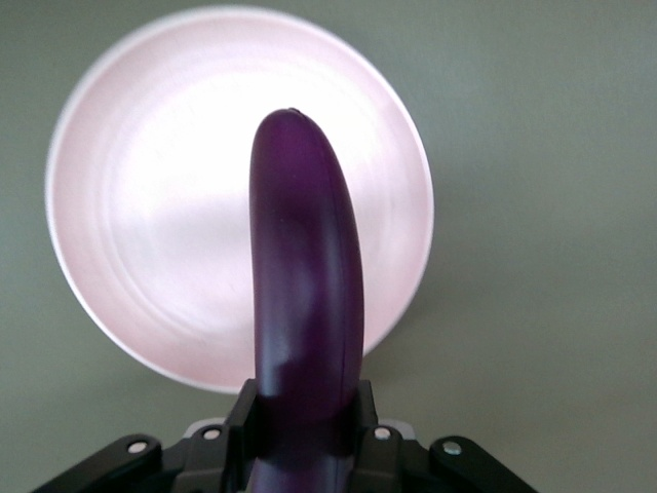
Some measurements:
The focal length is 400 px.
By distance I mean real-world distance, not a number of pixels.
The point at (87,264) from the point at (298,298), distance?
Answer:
Roughly 6.0 inches
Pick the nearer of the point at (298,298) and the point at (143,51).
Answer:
The point at (298,298)
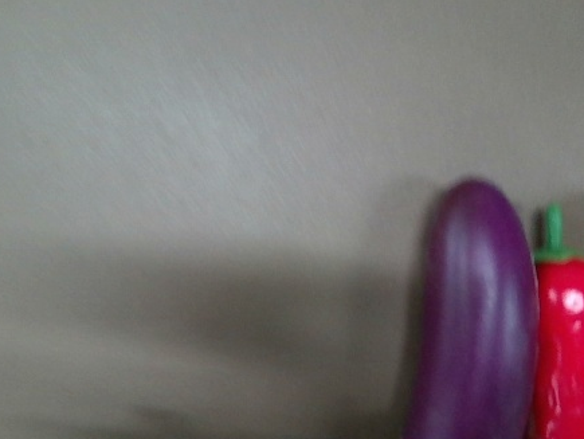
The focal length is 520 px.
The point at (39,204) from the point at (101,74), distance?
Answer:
Roughly 2.1 inches
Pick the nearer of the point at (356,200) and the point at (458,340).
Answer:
The point at (458,340)
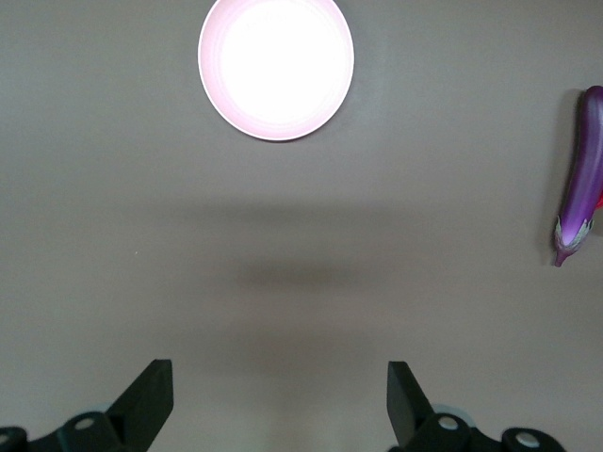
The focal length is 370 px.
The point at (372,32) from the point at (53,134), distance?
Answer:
Roughly 18.1 inches
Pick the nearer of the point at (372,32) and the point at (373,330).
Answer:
The point at (372,32)
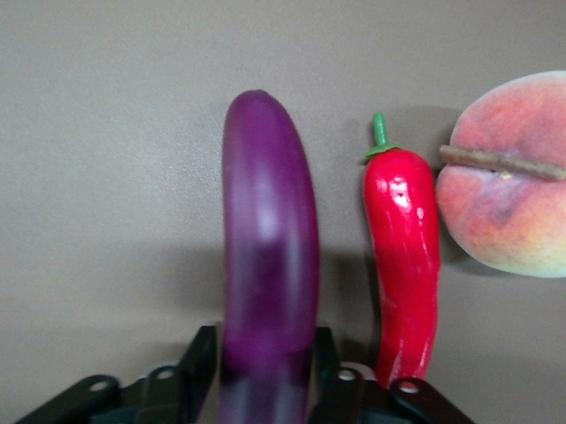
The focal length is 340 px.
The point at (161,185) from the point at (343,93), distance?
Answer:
Roughly 4.0 inches
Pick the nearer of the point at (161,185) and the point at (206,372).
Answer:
The point at (206,372)
